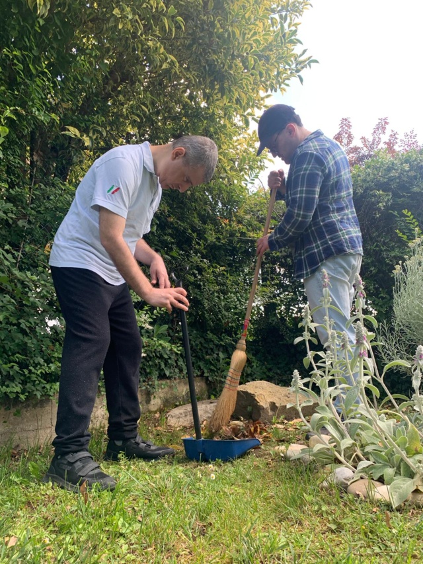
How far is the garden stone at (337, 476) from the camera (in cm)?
216.2
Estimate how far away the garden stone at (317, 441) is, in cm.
281.2
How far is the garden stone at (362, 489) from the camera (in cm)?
203.1
